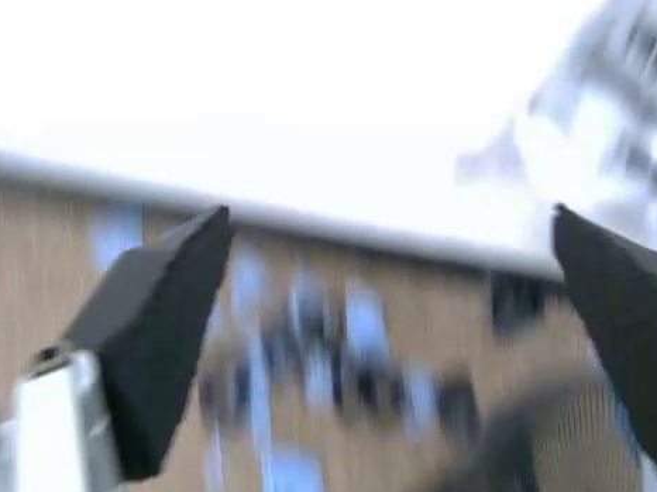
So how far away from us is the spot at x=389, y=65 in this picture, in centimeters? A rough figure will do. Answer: 37
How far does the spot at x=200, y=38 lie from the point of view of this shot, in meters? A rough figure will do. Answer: 0.37
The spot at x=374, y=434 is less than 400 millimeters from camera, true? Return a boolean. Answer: false
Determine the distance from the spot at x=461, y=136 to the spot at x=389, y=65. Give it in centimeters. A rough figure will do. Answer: 9
